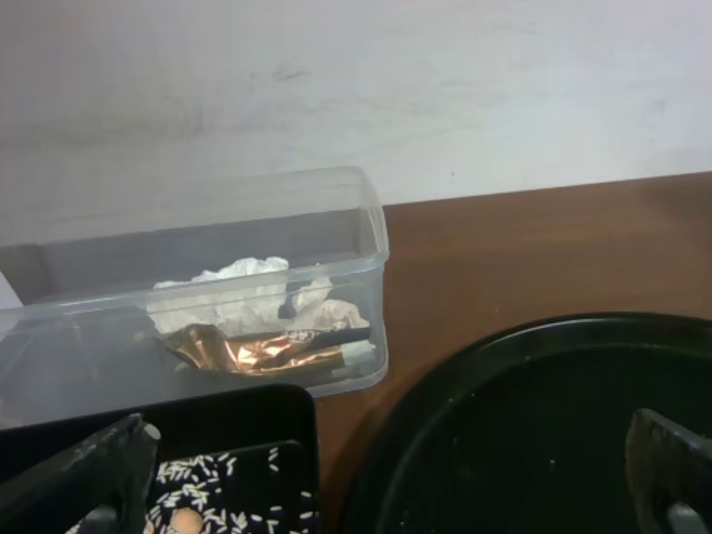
Q: Depth to the point at (289, 303), please.
A: 0.304 m.
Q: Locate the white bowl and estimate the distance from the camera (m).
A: Not in frame.
Q: Find a gold-brown wrapper and give the pixel.
A: (252, 349)
